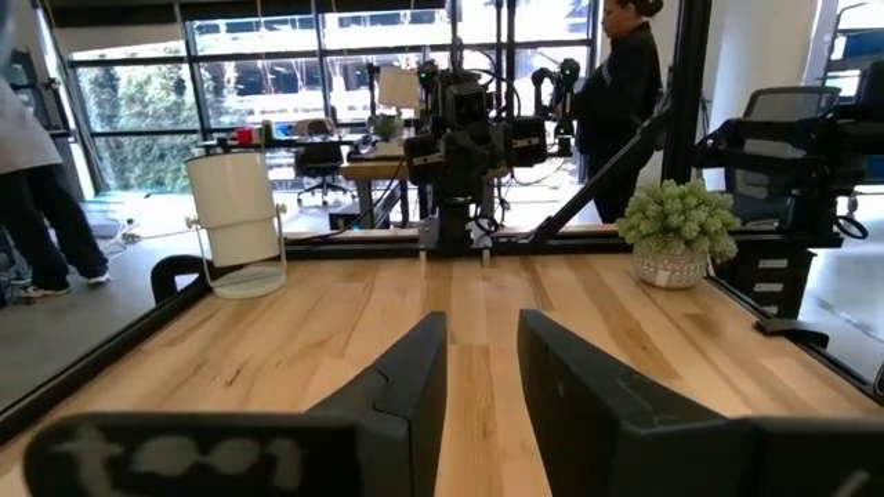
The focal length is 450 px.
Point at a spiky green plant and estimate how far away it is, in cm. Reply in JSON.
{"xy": [680, 220], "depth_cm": 56.0}
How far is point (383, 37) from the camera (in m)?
4.02
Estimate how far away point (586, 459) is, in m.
0.07
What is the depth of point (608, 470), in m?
0.06
